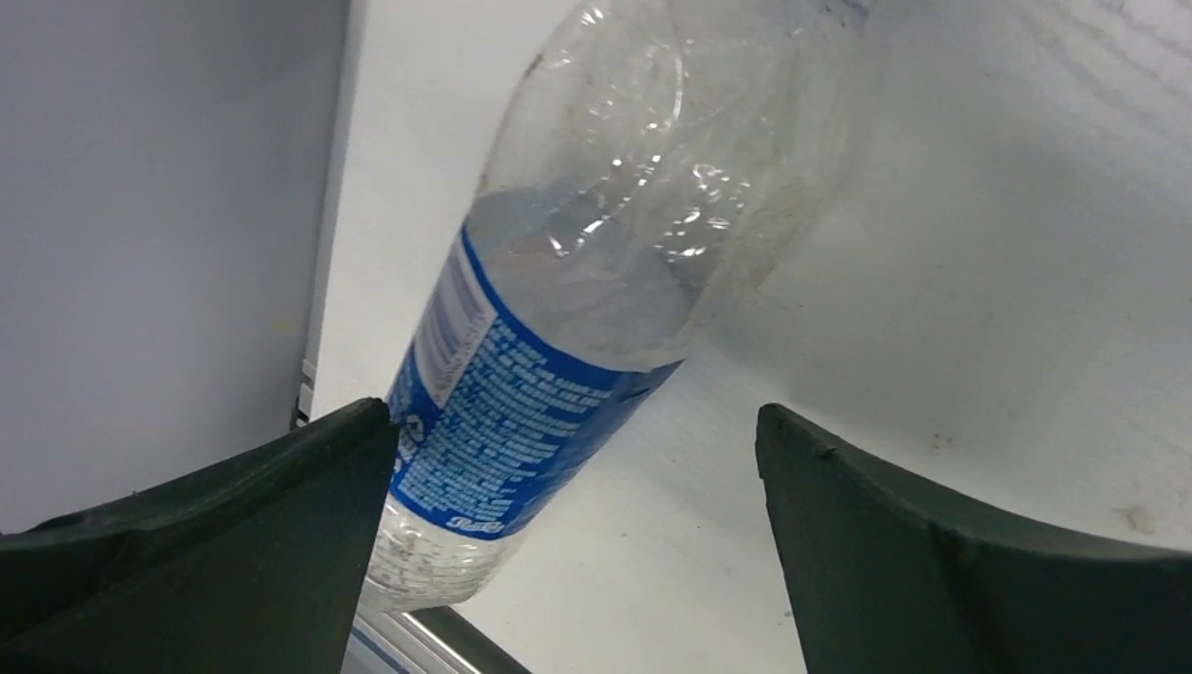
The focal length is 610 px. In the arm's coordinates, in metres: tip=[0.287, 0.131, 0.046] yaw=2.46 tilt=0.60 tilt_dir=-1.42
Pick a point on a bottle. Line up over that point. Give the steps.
Bottle: pixel (738, 146)
Going straight down, the gripper lands at: (571, 413)
Gap right in the image ≈ 0.026 m
Gap up in the image ≈ 0.061 m
Image right, in the arm's axes = (cos(yaw), sin(yaw)) = (cos(2.46), sin(2.46)) = (-0.777, 0.630)
Image up, in the arm's axes = (-sin(yaw), cos(yaw)) = (-0.630, -0.777)
Move = gap right × image right + gap up × image up = 0.026 × (-0.777, 0.630) + 0.061 × (-0.630, -0.777) = (-0.059, -0.031) m
New position = tip + move = (0.287, 0.131) + (-0.059, -0.031) = (0.228, 0.100) m
Distance to move = √((-0.059)² + (-0.031)²) = 0.067 m
Lined up before the move (within 0.02 m)? 0.067 ≥ 0.02, so no
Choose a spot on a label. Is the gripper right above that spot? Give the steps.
Label: pixel (506, 410)
Going straight down, the gripper lands at: (571, 413)
Gap right in the image ≈ -0.004 m
Gap up in the image ≈ 0.012 m
Image right, in the arm's axes = (cos(yaw), sin(yaw)) = (cos(2.46), sin(2.46)) = (-0.777, 0.630)
Image up, in the arm's axes = (-sin(yaw), cos(yaw)) = (-0.630, -0.777)
Move = gap right × image right + gap up × image up = -0.004 × (-0.777, 0.630) + 0.012 × (-0.630, -0.777) = (-0.004, -0.012) m
New position = tip + move = (0.287, 0.131) + (-0.004, -0.012) = (0.283, 0.119) m
Distance to move = √((-0.004)² + (-0.012)²) = 0.013 m
Lined up (within 0.02 m)? 0.013 < 0.02, so yes
